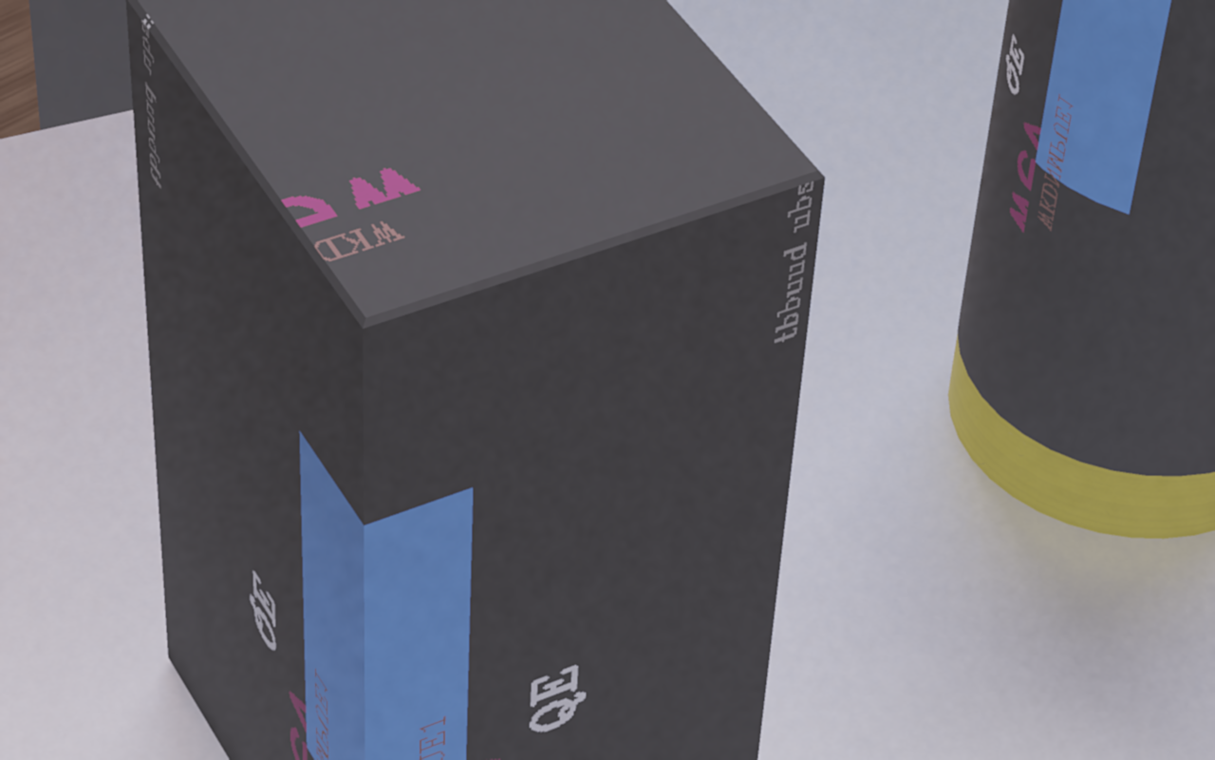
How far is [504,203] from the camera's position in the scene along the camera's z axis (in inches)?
16.88

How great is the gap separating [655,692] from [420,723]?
0.130ft

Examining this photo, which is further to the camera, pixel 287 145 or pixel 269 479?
pixel 269 479

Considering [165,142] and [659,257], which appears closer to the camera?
[659,257]

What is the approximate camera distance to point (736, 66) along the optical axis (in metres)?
0.667

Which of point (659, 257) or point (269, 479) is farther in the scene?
point (269, 479)

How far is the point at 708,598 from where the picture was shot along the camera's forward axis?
48.2 centimetres

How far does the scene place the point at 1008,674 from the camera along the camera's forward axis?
1.817 ft

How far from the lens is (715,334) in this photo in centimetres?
44.6

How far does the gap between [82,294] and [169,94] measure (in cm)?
16.3

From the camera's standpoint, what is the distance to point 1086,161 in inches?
20.89

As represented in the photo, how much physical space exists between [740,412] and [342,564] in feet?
0.188

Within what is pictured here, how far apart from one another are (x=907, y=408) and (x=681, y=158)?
0.560 feet

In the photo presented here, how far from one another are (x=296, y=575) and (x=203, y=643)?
0.061 metres

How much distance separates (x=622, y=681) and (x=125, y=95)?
125.2 centimetres

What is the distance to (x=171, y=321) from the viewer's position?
486 millimetres

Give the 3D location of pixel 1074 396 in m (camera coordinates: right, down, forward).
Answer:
(0.077, 0.003, 0.561)

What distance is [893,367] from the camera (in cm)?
60.6

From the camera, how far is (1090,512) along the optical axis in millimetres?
576

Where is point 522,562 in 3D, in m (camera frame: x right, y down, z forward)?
(-0.011, 0.024, 0.456)

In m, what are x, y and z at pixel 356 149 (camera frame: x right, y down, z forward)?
(-0.032, -0.029, 0.435)
